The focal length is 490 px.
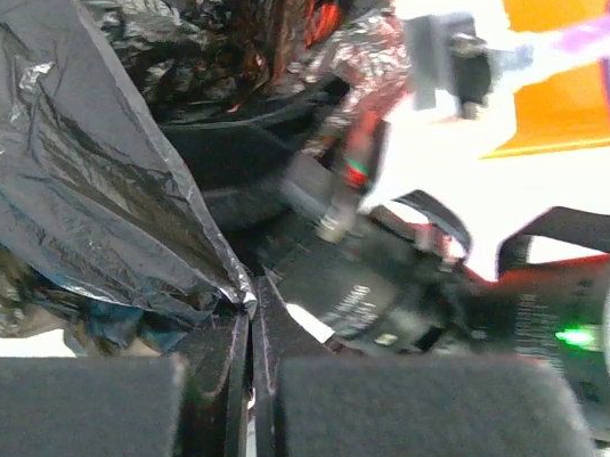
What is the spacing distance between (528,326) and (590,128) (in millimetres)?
296

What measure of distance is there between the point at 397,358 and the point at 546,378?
1.0 cm

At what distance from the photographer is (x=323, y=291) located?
17.9 centimetres

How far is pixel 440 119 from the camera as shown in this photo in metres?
0.156

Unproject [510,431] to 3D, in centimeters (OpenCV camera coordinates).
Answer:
(1.3, 1.3, 3.3)

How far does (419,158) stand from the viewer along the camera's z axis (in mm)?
166

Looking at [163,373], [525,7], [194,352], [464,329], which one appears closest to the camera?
[163,373]

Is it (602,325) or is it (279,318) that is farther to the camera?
(602,325)

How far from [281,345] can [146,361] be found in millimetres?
57

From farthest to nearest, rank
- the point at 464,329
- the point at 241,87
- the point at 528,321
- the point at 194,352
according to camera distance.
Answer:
the point at 241,87, the point at 464,329, the point at 528,321, the point at 194,352

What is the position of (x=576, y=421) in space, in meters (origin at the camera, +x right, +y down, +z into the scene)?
(0.018, 0.013, 0.034)

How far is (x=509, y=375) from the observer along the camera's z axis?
0.035 meters

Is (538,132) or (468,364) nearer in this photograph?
(468,364)

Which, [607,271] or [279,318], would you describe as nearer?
[279,318]

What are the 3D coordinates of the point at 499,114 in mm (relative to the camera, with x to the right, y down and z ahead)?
(59, -35, 153)

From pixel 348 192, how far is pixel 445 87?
43mm

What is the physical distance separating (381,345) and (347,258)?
0.150ft

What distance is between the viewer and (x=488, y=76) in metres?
0.145

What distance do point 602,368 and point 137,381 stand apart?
5.49 inches

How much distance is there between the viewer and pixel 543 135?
410 millimetres

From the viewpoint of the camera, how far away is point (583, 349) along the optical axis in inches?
5.57

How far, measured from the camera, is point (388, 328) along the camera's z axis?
19.3 cm

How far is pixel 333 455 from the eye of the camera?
1.21 inches
